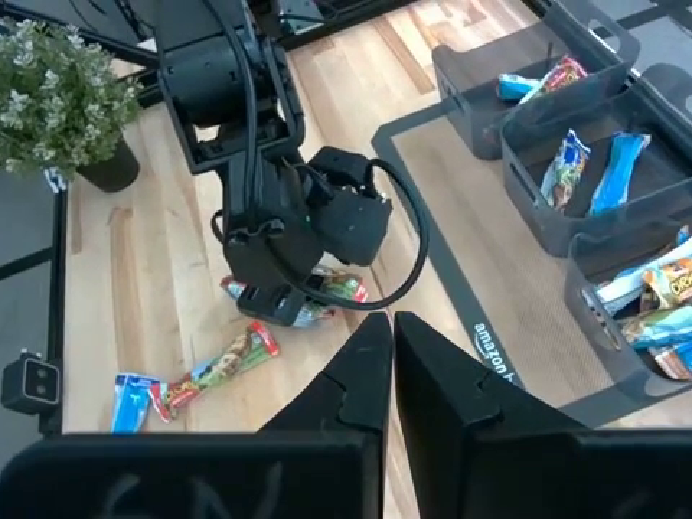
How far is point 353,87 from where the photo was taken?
2.177 feet

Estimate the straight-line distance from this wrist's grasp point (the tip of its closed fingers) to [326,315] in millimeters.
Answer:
376

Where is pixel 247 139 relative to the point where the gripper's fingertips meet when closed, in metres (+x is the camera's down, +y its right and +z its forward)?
(-0.094, -0.075, 0.189)

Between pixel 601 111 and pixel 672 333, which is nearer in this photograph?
pixel 672 333

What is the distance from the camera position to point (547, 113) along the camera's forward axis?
48.9 cm

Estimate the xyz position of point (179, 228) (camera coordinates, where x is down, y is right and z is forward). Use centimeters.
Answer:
(-3.9, -21.1, 60.0)

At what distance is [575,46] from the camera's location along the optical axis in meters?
0.551

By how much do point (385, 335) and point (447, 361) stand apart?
15mm

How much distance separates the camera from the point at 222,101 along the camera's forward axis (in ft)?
0.987

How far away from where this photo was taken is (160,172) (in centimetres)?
66.1

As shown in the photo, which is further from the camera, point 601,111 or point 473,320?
point 601,111

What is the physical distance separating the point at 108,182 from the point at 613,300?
2.039 feet

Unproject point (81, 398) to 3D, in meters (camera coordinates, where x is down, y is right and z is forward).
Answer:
(0.149, -0.283, 0.505)

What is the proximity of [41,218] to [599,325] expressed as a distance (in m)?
2.139

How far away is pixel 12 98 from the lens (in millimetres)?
490

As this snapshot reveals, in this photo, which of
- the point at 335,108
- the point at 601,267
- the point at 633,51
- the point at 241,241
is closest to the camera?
the point at 241,241

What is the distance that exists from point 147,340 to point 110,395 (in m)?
0.066

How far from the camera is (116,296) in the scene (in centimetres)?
56.6

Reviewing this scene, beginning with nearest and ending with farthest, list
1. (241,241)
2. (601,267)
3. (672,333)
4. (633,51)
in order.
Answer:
1. (241,241)
2. (672,333)
3. (601,267)
4. (633,51)

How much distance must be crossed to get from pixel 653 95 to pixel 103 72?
0.612 meters

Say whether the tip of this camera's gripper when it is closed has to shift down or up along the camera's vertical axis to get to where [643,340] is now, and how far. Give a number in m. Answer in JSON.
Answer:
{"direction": "down", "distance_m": 0.050}

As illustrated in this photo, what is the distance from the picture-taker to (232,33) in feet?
0.945

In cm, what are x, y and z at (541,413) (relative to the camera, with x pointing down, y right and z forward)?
(2.1, 2.6, 6.3)

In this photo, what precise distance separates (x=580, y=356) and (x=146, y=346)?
1.457 ft

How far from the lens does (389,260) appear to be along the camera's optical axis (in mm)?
511

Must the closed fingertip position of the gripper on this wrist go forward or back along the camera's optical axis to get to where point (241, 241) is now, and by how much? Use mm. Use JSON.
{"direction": "forward", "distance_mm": 183}

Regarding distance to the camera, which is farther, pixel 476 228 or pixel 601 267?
pixel 476 228
